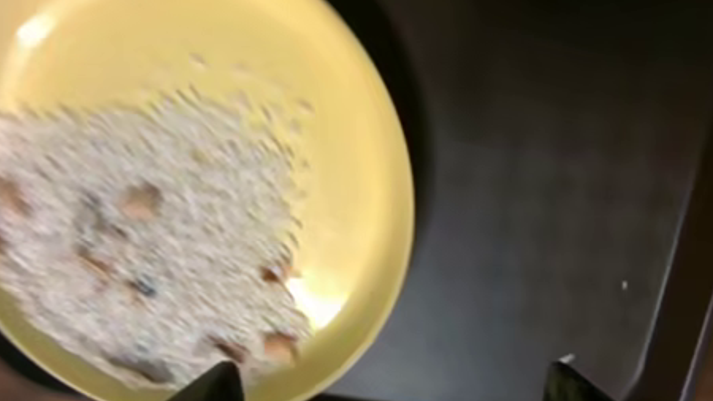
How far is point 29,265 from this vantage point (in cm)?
21.8

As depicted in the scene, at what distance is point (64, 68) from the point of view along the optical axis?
7.96 inches

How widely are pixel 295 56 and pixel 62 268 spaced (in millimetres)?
130

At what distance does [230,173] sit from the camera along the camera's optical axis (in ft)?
0.657

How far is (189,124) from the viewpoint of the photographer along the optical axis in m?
0.199

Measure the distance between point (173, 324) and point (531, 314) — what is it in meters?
0.146

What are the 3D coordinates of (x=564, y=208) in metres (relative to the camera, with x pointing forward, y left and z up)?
(0.188, -0.078, -0.003)

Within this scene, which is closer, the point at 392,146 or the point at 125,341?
the point at 392,146

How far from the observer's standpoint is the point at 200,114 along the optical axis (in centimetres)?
19.8

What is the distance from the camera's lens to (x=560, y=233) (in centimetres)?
19.0

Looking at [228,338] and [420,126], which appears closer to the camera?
[420,126]

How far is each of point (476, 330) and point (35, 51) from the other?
0.200 metres

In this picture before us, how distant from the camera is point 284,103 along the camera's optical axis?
19.1 cm

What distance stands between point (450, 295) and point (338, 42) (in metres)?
0.105

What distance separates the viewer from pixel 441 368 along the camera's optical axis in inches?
8.25

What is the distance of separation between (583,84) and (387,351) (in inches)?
5.03

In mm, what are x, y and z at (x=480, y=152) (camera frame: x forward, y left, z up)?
(188, -46, 17)

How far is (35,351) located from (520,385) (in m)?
0.200

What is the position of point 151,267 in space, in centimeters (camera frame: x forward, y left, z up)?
(21.1, 8.2, -2.7)

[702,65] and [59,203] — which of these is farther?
[59,203]

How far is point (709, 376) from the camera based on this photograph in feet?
0.637
